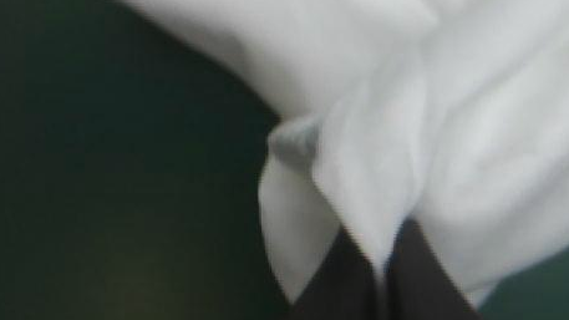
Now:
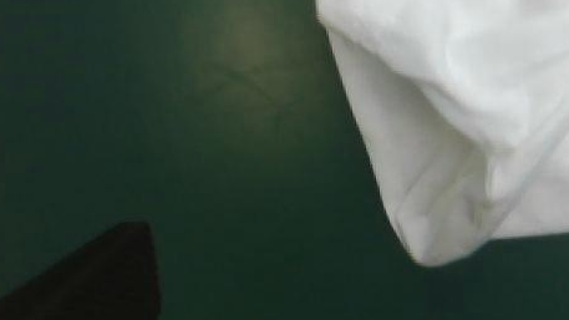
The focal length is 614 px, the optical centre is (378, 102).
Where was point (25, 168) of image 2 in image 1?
out of view
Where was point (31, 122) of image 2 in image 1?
out of view
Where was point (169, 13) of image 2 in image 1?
out of view
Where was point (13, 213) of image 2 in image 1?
out of view
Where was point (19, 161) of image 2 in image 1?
out of view
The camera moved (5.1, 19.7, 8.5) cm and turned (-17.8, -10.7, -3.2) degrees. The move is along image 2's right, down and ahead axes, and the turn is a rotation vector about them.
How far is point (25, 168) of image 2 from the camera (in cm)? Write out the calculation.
In image 1: out of view, so can't triangulate
Depth ≈ 23.5 cm
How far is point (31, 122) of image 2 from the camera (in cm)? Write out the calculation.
In image 1: out of view, so can't triangulate
Depth ≈ 23.0 cm
